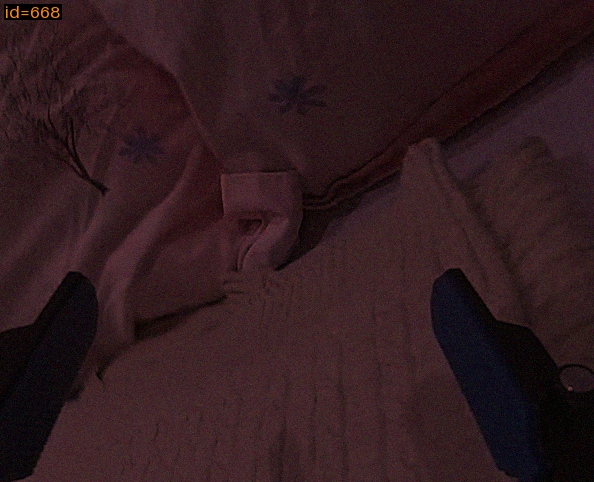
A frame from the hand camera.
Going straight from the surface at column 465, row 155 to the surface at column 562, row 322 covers 10.5 centimeters.
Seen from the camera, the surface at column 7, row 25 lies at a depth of 26.9 centimeters.
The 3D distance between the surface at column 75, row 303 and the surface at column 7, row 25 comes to 26.5 centimeters.
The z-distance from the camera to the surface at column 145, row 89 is 28.2 centimeters.
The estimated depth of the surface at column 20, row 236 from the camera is 31.5 centimeters.
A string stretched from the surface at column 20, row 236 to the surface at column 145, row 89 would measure 14.0 centimeters.
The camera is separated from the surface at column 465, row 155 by 21.0 centimeters.
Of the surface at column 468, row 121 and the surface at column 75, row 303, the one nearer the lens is the surface at column 75, row 303.
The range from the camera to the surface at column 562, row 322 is 12.4 centimeters.
